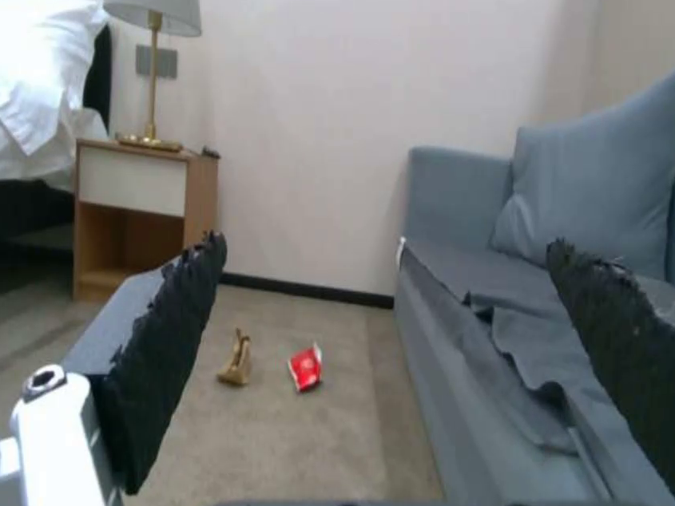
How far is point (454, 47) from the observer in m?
1.66

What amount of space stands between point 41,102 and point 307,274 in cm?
105.1

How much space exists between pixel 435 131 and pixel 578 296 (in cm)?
169.9

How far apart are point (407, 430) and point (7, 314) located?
1260 millimetres

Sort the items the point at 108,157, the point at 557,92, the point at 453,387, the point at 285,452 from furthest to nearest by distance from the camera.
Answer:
the point at 557,92 > the point at 108,157 > the point at 285,452 > the point at 453,387

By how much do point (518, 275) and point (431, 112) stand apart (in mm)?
865

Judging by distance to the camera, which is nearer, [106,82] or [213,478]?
[213,478]

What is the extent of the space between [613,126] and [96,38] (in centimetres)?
192.6

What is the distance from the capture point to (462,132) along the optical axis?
170.5cm

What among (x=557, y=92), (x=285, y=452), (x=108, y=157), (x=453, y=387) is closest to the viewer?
(x=453, y=387)

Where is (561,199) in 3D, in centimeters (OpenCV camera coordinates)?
(74.1, -13.4, 123.6)

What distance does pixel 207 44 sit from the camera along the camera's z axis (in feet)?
5.54

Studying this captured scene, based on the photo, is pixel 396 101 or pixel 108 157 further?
pixel 396 101

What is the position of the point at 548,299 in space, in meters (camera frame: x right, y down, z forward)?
(0.443, 0.074, 0.789)

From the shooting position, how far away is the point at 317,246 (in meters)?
1.78

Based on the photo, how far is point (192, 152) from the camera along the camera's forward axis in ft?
5.11

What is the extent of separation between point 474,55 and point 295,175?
885 millimetres

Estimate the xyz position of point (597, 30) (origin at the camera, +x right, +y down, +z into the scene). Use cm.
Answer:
(112.7, -72.3, 160.6)

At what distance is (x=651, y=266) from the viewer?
100.3 centimetres

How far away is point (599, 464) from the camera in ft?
1.14

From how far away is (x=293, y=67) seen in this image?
66.68 inches

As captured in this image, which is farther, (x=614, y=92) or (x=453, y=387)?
(x=614, y=92)

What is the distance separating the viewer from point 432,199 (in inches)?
62.14
